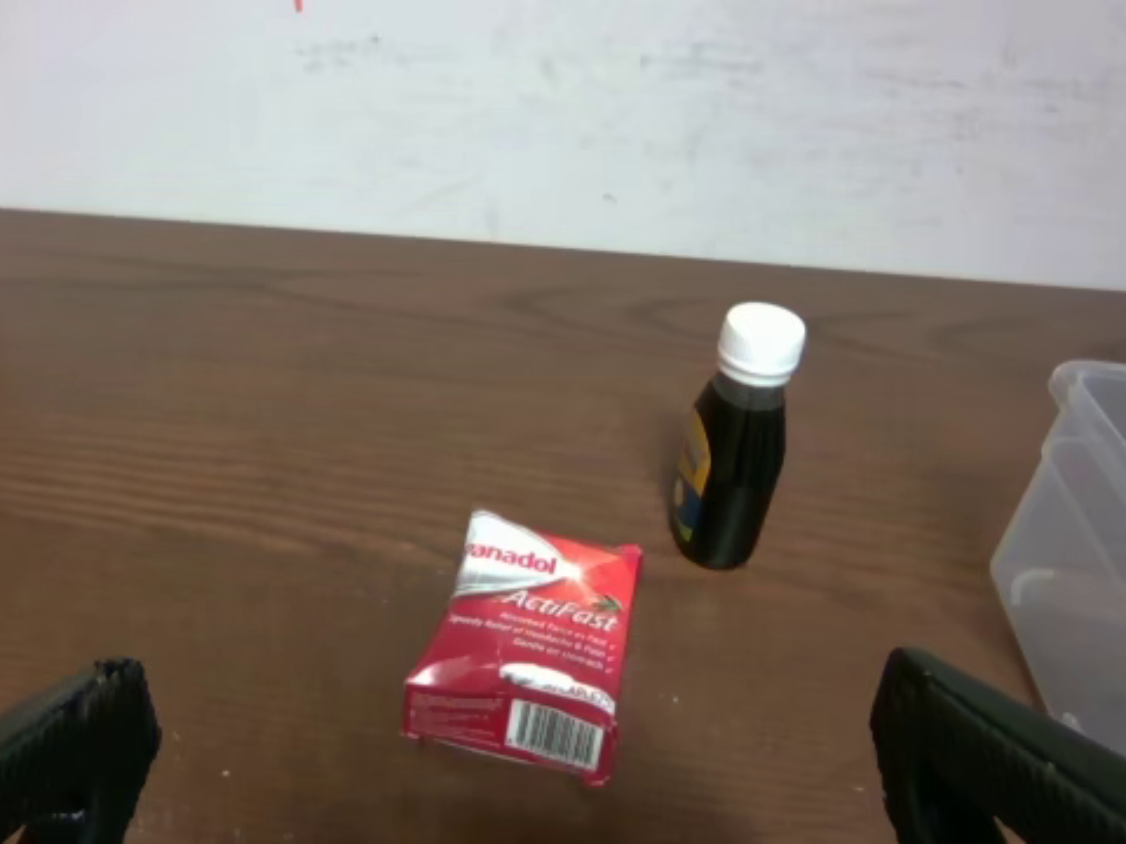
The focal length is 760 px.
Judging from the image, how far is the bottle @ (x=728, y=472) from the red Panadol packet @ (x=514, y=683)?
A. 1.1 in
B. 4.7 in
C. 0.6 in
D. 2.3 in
B. 4.7 in

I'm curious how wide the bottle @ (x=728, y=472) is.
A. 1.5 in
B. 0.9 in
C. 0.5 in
A. 1.5 in

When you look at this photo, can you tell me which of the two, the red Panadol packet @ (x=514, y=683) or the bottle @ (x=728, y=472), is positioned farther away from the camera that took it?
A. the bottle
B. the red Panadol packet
A. the bottle

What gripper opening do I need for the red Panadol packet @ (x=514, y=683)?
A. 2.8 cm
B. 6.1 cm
B. 6.1 cm

